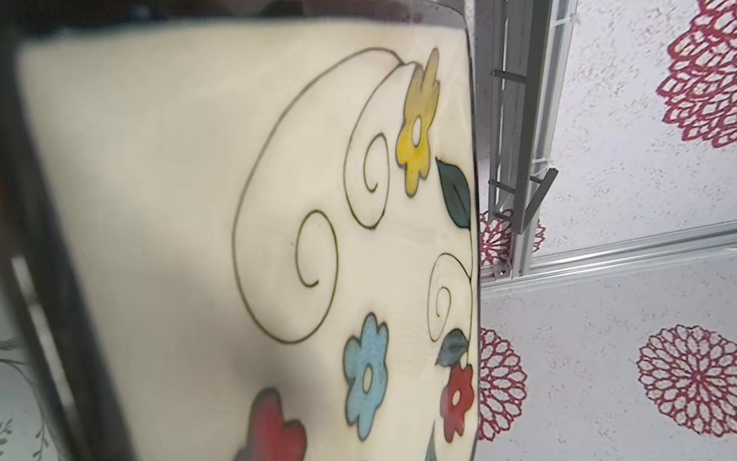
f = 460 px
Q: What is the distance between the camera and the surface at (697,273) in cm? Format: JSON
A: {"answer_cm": 87.9}
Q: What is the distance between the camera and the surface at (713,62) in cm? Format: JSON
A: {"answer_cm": 59.9}
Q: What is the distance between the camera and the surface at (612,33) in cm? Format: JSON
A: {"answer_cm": 55.3}
